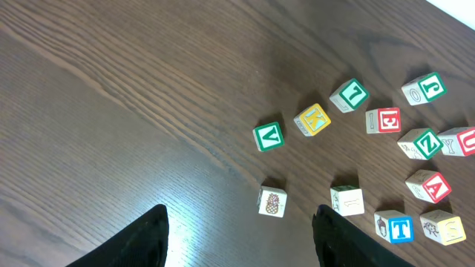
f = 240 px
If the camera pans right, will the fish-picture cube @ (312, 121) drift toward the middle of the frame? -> yes
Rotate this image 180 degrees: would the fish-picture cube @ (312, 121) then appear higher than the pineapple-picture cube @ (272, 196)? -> no
